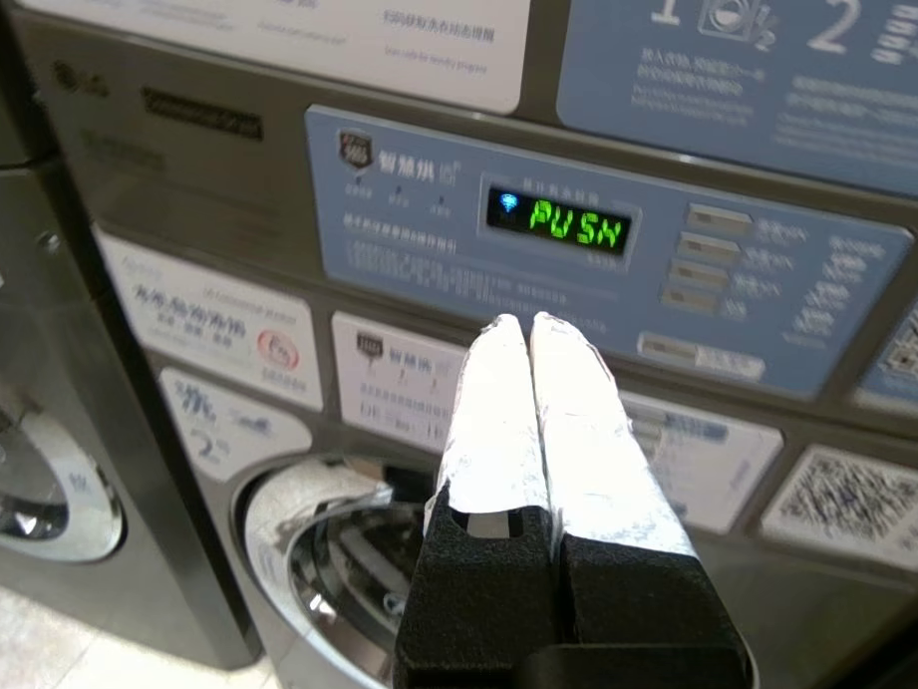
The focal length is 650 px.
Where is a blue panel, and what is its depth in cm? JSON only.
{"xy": [591, 249], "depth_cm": 31.5}
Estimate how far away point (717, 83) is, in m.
0.248
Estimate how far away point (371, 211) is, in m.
0.342
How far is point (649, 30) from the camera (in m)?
0.243
